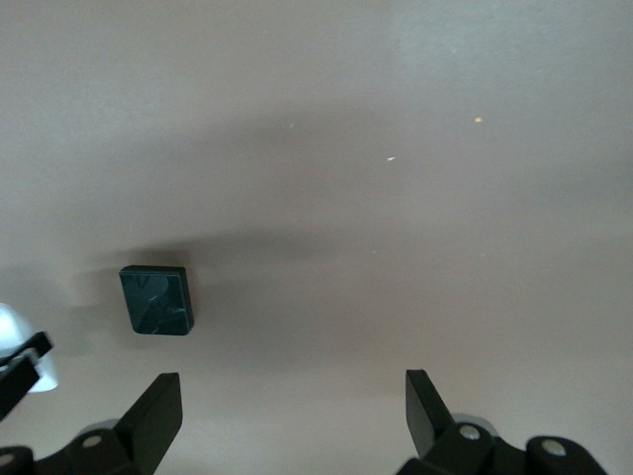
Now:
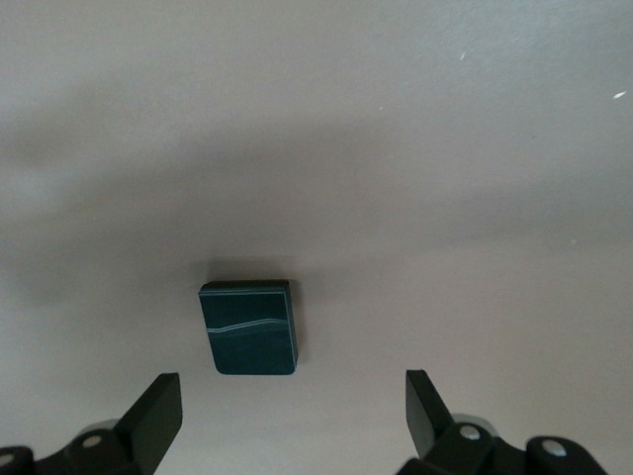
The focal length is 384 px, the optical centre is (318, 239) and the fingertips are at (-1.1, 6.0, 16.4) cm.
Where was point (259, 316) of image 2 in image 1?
[163, 291]
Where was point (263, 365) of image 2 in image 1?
[166, 327]
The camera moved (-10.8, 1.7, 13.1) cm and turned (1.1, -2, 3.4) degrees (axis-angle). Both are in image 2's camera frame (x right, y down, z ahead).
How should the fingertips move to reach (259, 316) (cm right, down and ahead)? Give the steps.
In image 1: (163, 291)
Lens distortion: small
Corrected for the turn = (163, 291) rotated by (-1.1, 2, -3.4) degrees = (181, 306)
Shift in x = 181 − 259 = -78 px
Pixels from centre = 181 − 318 = -137 px
Depth = (focal length × move right − pixels from centre × move ahead) / shift = (384 × (-10.8) − (-137) × 13.1) / (-78) = (-4147.2 − (-1794.7)) / (-78) = -2352.5 / (-78) = 30.2 cm
Right of the camera = (x − centre x) × depth / focal length = (259 − 318) × 30.2 / 384 = -4.6 cm
Down from the camera = (y − centre y) × depth / focal length = (316 − 239) × 30.2 / 384 = 6.1 cm
From the fingertips = (right, down, depth) − fingertips = (-4.6, 6.1, 30.2) − (-1.1, 6.0, 16.4) = (-3.5, 0.1, 13.8) cm
Between the fingers? no
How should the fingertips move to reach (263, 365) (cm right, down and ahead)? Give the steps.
In image 1: (166, 327)
Lens distortion: small
Corrected for the turn = (166, 327) rotated by (-1.1, 2, -3.4) degrees = (186, 342)
Shift in x = 186 − 263 = -77 px
Pixels from centre = 186 − 318 = -132 px
Depth = (focal length × move right − pixels from centre × move ahead) / shift = (384 × (-10.8) − (-132) × 13.1) / (-77) = (-4147.2 − (-1729.2)) / (-77) = -2418 / (-77) = 31.4 cm
Right of the camera = (x − centre x) × depth / focal length = (263 − 318) × 31.4 / 384 = -4.5 cm
Down from the camera = (y − centre y) × depth / focal length = (365 − 239) × 31.4 / 384 = 10.3 cm
From the fingertips = (right, down, depth) − fingertips = (-4.5, 10.3, 31.4) − (-1.1, 6.0, 16.4) = (-3.4, 4.3, 15.0) cm
Between the fingers? no
